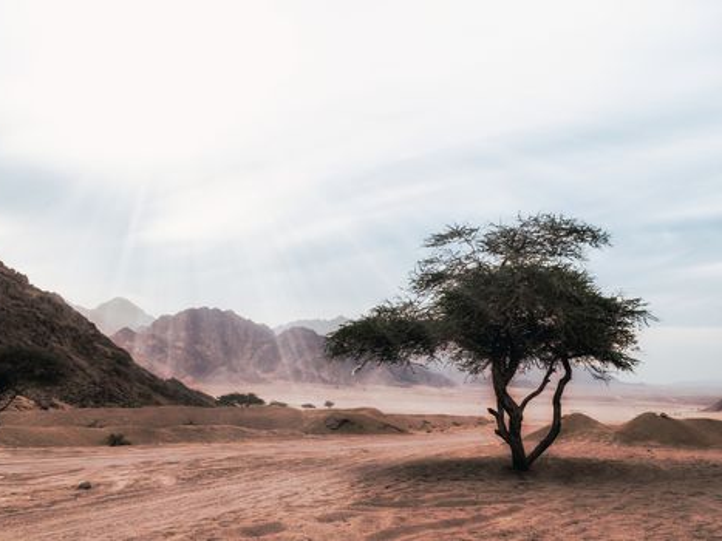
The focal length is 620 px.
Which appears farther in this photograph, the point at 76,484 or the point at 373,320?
the point at 373,320

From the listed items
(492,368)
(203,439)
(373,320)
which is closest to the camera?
(492,368)

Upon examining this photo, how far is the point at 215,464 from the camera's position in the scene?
2030 cm

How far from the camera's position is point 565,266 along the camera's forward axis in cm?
1855

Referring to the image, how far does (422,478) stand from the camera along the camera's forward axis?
55.5ft

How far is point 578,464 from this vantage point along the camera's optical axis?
1931 cm

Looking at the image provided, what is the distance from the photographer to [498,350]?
60.2 feet

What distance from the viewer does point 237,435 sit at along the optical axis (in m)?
34.4

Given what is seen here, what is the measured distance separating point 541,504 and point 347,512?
417 cm

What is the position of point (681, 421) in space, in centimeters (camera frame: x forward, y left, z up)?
(2802, -1425, -672)

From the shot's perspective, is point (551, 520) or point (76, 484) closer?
point (551, 520)

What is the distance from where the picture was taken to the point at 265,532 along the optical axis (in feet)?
33.3

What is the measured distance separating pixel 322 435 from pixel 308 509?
88.9 ft

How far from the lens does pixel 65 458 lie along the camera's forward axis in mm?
21629

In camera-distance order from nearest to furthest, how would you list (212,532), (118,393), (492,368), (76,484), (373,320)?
(212,532) → (76,484) → (492,368) → (373,320) → (118,393)

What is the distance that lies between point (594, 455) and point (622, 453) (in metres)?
1.25

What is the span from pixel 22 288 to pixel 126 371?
1490 centimetres

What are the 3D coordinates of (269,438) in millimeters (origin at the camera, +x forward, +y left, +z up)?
(34580, 5097, -9370)

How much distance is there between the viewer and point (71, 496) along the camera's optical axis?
1393 centimetres

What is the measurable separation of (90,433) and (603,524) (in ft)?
83.7

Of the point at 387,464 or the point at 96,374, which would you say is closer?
the point at 387,464

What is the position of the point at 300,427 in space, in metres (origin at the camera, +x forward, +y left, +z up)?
(41.54, 4.05, -10.52)

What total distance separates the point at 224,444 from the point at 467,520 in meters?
20.8
